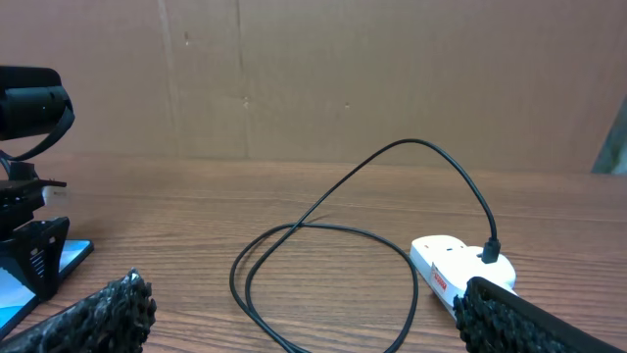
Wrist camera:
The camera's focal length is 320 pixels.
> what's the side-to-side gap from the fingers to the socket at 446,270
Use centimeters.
For the fingers to line up with the socket at 446,270, the hand should shift 12.2cm right.
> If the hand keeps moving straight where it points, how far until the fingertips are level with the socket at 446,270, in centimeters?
Looking down the gripper's axis, the fingertips are behind the socket at 446,270 by 15.5cm.
